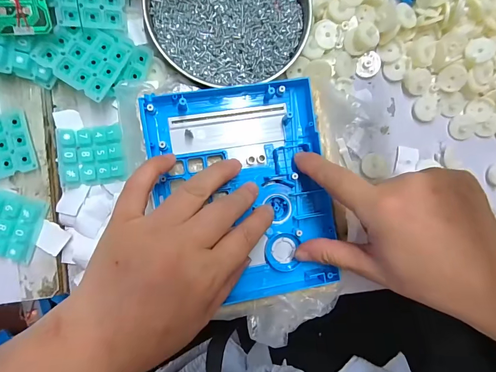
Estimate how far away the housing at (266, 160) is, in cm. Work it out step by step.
Opposite edges: (223, 88), (255, 300)
True span ~ 16.9 cm
Apparent span = sqrt((255 - 223)**2 + (300 - 88)**2) = 214 px
Focal length ~ 310 px
Depth = focal length * true span / apparent span = 310 * 16.9 / 214 = 24.5 cm
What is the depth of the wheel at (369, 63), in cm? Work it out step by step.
Opposite edges: (369, 51), (369, 78)
True span ~ 2.5 cm
Apparent span = 78 - 51 = 27 px
Depth = focal length * true span / apparent span = 310 * 2.5 / 27 = 28.7 cm
